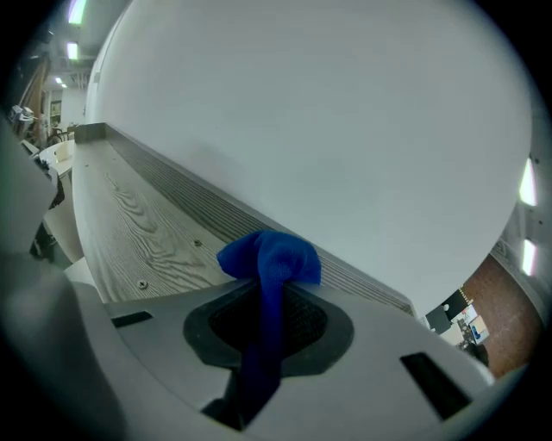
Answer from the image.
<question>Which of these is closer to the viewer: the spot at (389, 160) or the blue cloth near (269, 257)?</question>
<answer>The blue cloth near (269, 257), it seems.</answer>
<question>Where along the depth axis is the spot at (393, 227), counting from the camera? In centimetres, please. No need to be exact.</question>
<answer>It's 27 cm away.</answer>
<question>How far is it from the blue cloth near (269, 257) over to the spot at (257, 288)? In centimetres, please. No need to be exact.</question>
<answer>Just about 3 cm.</answer>
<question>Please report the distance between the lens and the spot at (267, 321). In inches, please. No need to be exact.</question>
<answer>Looks like 3 in.</answer>
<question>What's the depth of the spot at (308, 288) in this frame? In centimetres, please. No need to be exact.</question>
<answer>Roughly 9 cm.</answer>
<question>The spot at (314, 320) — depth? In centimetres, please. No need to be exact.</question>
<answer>6 cm, roughly.</answer>
